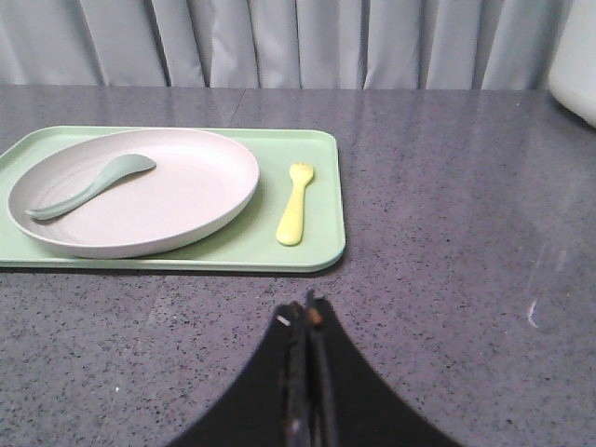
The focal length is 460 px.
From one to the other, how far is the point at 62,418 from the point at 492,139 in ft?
1.76

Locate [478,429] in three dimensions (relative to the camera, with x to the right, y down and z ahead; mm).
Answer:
(102, 120, 256)

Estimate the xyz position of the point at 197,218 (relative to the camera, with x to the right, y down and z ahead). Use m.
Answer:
(-0.090, 0.005, 0.427)

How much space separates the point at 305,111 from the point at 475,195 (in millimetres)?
289

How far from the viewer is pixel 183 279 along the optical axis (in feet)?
1.18

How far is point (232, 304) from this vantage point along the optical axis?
1.110ft

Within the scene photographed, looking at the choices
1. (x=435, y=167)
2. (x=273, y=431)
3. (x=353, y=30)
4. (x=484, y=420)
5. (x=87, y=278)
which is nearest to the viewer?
(x=273, y=431)

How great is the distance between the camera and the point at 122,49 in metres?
0.74

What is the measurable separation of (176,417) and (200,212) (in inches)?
8.21

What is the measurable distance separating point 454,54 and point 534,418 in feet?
1.94

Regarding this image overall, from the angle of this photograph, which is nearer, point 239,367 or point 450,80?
point 239,367

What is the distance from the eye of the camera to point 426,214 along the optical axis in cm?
43.7

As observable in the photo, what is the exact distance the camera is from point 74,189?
464 mm

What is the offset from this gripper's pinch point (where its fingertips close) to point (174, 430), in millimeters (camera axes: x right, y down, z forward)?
(-70, 89, 140)

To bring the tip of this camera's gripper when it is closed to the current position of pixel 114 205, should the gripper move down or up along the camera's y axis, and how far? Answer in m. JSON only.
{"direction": "up", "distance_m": 0.039}

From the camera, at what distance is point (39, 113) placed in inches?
25.73

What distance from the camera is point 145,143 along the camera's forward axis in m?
0.53

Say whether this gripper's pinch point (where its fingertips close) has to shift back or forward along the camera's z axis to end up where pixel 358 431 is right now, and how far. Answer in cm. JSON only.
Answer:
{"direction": "back", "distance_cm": 5.3}

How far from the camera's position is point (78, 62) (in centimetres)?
76.0

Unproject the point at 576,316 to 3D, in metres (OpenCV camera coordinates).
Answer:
(0.199, 0.073, 0.327)

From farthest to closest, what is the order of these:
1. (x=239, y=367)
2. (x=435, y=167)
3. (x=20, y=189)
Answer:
(x=435, y=167) > (x=20, y=189) > (x=239, y=367)

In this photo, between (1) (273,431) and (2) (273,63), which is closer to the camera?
(1) (273,431)

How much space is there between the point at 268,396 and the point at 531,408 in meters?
0.25

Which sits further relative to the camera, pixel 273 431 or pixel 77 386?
pixel 77 386

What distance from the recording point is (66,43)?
0.74 metres

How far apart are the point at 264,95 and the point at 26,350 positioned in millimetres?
517

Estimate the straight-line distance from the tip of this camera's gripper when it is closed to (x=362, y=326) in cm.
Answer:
21.3
